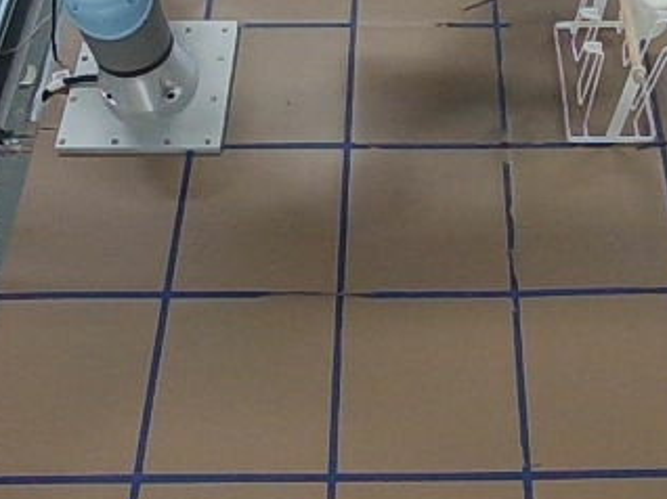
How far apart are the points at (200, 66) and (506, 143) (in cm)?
49.5
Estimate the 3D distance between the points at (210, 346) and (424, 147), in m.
0.422
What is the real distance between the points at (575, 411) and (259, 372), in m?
0.410
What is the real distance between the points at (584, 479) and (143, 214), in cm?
70.2
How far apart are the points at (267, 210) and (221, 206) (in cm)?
6.8
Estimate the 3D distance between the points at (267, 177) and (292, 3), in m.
0.345
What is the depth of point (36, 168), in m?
1.159
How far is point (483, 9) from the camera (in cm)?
131.0
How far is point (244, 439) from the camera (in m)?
0.972
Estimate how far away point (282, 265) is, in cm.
108.5
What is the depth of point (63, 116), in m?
1.201
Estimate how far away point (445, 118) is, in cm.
120.6
